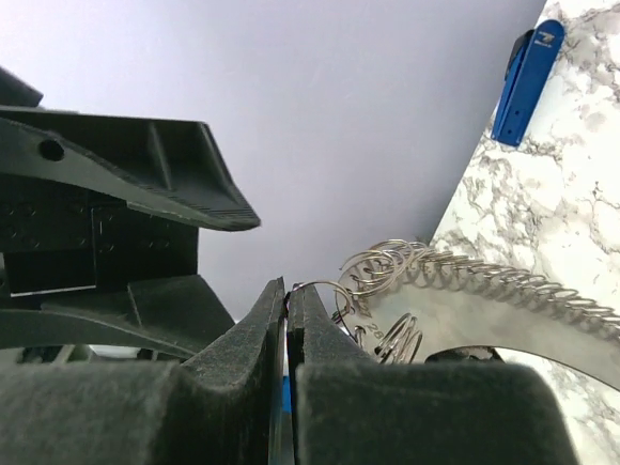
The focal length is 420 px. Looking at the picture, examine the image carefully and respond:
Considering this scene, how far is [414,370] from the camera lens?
0.03 m

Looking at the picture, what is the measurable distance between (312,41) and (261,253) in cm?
35.7

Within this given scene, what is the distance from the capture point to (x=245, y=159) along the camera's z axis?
2.199 feet

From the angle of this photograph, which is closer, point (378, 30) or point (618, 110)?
point (618, 110)

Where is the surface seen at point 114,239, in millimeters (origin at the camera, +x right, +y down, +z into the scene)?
(-90, 3, 192)

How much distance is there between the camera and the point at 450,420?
31 mm

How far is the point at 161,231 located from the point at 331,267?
0.59m

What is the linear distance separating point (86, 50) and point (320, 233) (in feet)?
1.46

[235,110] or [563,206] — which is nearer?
[563,206]

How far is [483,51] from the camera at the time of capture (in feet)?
2.05

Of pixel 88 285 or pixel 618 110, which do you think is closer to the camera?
pixel 88 285

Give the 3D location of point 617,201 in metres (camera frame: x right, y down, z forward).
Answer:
(0.290, -0.029, 0.393)

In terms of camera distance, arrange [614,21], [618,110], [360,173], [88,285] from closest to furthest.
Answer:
1. [88,285]
2. [618,110]
3. [614,21]
4. [360,173]

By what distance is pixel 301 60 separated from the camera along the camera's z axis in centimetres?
61.2

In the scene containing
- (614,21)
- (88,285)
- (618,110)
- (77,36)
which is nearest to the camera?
(88,285)

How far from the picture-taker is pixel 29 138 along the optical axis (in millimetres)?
142

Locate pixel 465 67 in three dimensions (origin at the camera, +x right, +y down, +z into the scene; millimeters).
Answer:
(235, -248, 634)

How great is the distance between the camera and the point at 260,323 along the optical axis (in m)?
0.10

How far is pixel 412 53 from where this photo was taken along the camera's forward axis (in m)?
0.62

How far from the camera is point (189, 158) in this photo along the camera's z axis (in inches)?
7.30

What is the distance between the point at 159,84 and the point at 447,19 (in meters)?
0.42

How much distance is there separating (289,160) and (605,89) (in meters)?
0.42

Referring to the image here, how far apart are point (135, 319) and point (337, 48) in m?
0.54
